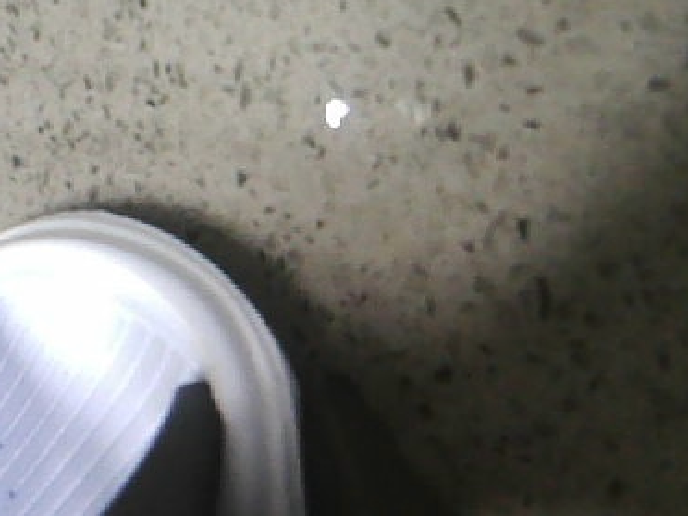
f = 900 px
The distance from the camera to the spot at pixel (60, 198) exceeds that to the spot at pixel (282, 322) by 2.6 centimeters.
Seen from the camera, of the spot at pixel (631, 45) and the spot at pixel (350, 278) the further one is the spot at pixel (350, 278).
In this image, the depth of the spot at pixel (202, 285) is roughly 12.8 centimeters.
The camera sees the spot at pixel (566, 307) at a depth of 10.8 centimeters.
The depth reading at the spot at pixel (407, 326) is 12.0 centimeters.
